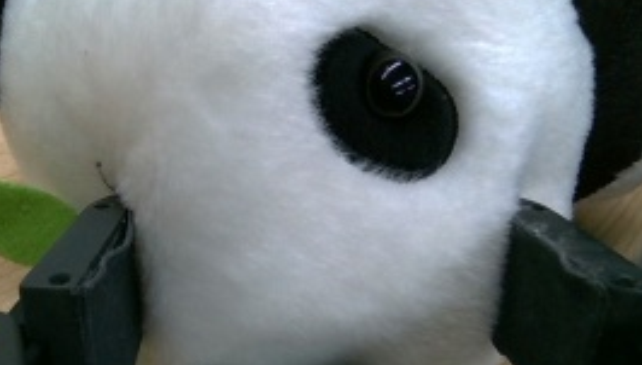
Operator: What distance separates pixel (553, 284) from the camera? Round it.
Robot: 0.07m
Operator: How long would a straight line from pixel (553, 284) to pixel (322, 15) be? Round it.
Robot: 0.05m
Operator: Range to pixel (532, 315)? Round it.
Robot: 0.08m
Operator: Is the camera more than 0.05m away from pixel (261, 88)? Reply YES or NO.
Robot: YES
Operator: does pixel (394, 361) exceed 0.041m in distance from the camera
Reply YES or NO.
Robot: YES
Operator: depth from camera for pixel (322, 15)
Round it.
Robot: 0.07m
